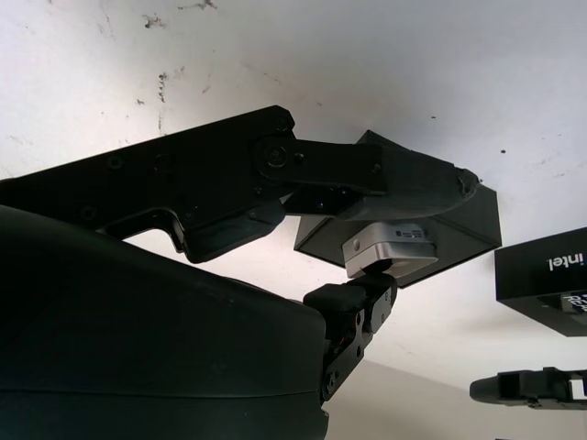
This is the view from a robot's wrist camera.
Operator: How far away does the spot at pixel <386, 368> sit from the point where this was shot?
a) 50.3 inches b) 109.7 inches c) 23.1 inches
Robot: c
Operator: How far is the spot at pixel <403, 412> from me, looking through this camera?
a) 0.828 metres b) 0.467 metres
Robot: a
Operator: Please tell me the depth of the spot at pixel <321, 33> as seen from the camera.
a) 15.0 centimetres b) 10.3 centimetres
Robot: a
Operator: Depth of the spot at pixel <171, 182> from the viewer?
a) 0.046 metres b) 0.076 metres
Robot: b
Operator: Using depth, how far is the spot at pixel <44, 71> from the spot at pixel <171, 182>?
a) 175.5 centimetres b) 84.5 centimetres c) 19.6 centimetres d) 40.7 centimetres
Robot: c
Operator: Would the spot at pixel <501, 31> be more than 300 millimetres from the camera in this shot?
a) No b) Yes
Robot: a
